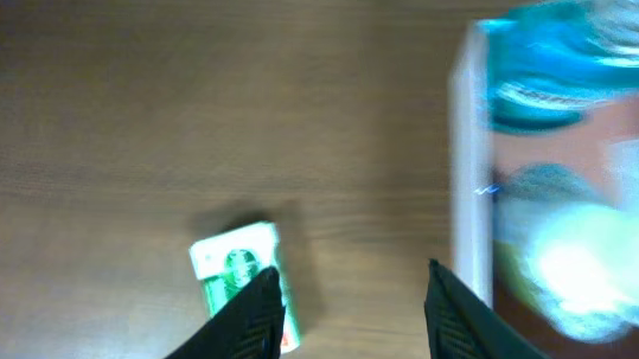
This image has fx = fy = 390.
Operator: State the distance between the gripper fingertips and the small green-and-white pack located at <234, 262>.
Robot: 195 millimetres.
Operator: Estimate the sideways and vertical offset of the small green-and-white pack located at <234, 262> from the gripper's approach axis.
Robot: 85 millimetres left; 115 millimetres down.
